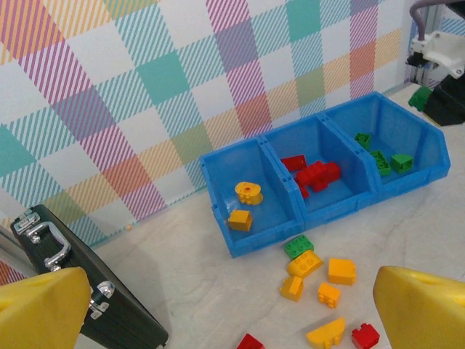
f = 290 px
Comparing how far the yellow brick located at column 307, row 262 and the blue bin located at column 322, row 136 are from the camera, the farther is the blue bin.
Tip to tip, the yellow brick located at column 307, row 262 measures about 0.06 m.
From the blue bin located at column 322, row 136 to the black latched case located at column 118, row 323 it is 0.55 m.
